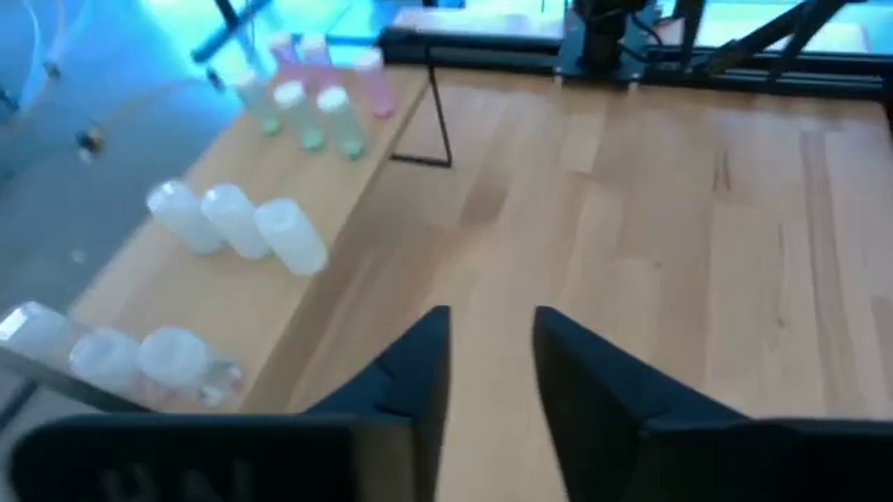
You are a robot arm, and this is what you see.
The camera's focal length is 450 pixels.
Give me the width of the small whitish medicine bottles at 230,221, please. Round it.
Approximately 0.03 m.
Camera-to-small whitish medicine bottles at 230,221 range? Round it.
Looks like 0.33 m.
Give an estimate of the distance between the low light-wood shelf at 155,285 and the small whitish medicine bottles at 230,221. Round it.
It comes to 0.11 m.
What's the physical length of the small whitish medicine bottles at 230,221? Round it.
Around 0.07 m, longest side.
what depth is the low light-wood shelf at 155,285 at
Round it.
It's roughly 0.37 m from the lens.
